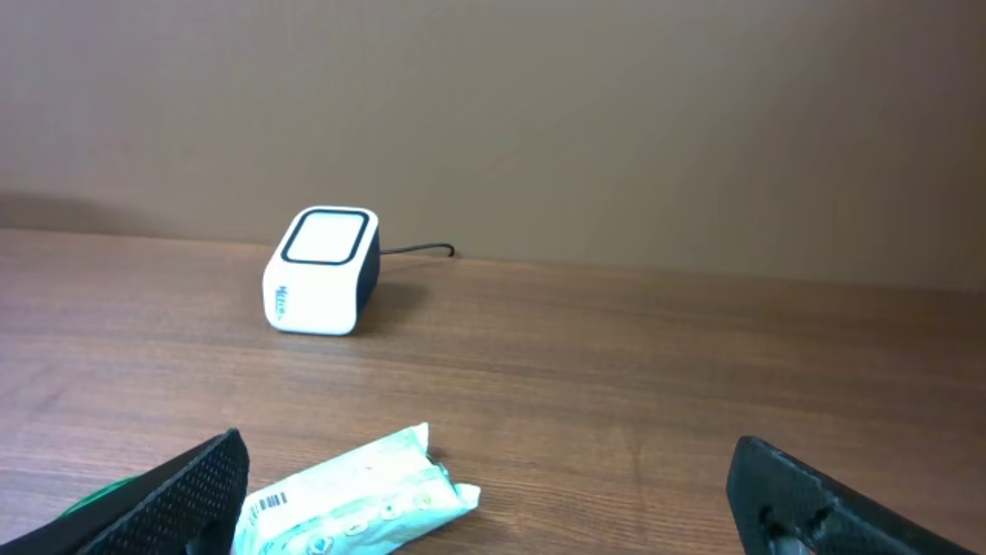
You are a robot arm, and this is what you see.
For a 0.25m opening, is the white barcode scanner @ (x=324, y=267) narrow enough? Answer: Yes.
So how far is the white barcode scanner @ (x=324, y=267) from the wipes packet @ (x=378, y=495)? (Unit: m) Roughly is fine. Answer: Approx. 0.24m.
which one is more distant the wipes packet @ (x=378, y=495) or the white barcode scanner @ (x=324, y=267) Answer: The white barcode scanner.
